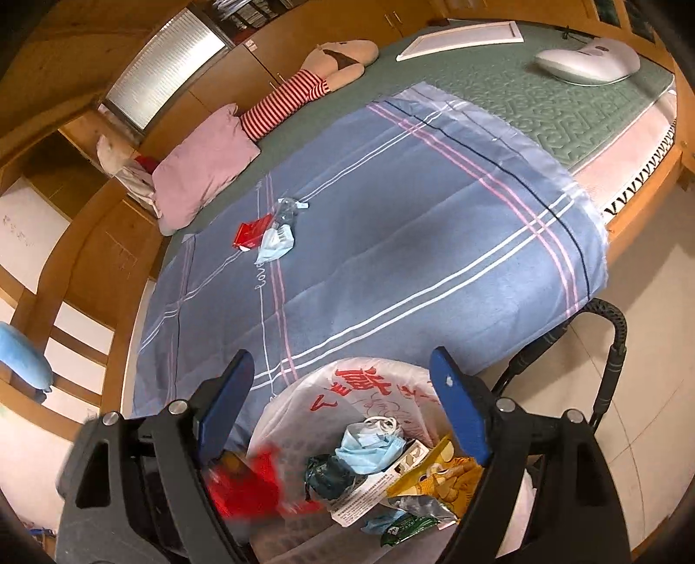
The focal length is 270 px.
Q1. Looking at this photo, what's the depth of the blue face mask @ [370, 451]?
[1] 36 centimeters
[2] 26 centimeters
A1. [2] 26 centimeters

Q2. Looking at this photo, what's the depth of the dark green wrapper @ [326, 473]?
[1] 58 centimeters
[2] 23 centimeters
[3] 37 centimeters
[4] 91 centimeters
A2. [2] 23 centimeters

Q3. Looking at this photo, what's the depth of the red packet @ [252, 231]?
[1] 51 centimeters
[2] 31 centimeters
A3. [1] 51 centimeters

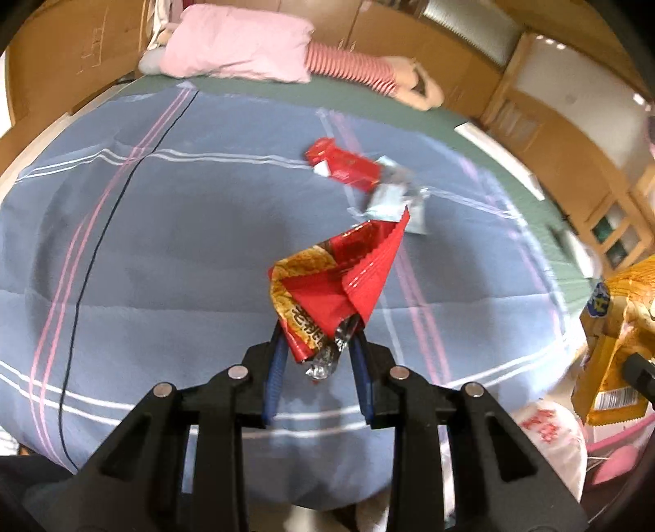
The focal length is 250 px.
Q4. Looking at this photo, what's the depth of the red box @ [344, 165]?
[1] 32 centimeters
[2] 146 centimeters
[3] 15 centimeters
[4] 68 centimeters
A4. [1] 32 centimeters

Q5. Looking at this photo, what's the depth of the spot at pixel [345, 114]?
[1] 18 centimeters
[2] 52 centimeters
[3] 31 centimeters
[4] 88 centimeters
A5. [2] 52 centimeters

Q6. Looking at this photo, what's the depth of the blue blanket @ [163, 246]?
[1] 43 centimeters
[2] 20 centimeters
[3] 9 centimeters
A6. [2] 20 centimeters

